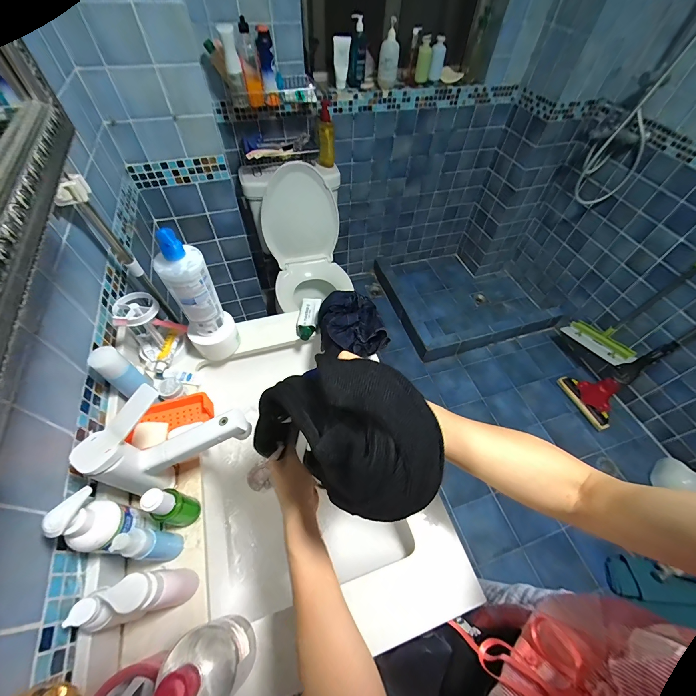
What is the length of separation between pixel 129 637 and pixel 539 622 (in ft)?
1.586

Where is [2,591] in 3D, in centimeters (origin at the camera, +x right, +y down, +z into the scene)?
(-31.7, 22.4, 28.6)

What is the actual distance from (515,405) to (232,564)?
1433mm

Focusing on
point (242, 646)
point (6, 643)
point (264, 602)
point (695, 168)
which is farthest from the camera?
point (695, 168)

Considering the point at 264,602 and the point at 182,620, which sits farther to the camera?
the point at 264,602

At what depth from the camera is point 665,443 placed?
1.401 m

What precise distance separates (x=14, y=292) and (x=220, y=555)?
19.09 inches

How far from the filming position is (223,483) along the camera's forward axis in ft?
1.957

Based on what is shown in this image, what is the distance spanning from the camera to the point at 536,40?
120.5cm

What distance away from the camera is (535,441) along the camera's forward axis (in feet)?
1.161

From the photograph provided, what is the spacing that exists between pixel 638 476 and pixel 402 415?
1.690 metres

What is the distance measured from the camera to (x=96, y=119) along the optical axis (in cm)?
75.5

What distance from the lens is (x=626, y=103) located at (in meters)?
1.205

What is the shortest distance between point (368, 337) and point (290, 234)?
970mm

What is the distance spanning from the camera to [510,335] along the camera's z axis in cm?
182.6

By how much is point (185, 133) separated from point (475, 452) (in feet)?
3.379

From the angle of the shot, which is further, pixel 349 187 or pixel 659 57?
pixel 349 187

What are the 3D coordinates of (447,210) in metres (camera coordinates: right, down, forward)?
(0.602, -0.829, 1.850)

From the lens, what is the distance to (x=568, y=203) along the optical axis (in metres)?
1.555

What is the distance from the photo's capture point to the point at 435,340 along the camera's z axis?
1633 millimetres

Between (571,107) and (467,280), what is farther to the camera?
(467,280)

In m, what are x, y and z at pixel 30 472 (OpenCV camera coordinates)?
(-0.348, 0.137, 0.341)

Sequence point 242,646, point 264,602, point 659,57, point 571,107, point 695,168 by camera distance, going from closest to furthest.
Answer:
point 242,646 < point 264,602 < point 659,57 < point 695,168 < point 571,107
